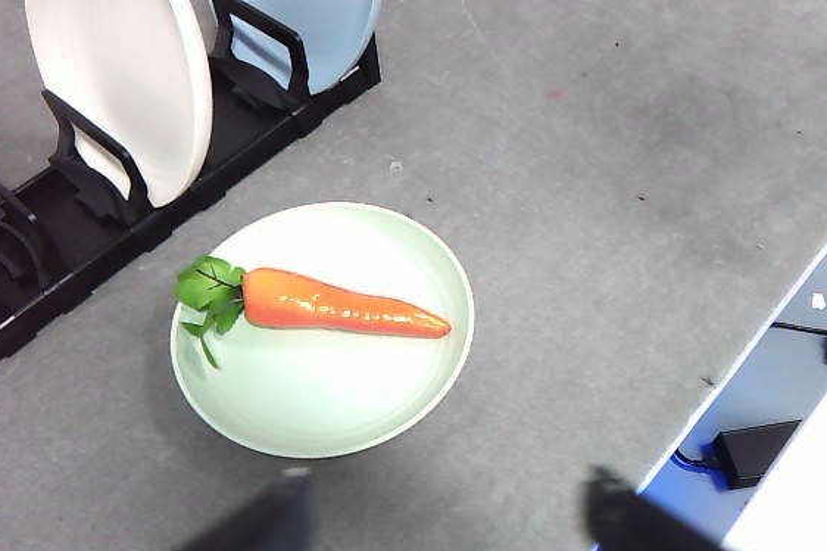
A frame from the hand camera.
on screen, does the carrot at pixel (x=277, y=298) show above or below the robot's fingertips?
Above
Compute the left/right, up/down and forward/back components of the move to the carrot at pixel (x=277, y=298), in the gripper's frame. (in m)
left: 0.115, then down: 0.049, then forward: 0.316
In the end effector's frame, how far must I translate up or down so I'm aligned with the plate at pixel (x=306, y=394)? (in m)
down: 0.107
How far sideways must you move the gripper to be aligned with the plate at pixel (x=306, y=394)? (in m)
left: 0.094
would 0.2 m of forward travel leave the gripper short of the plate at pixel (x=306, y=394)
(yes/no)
Yes
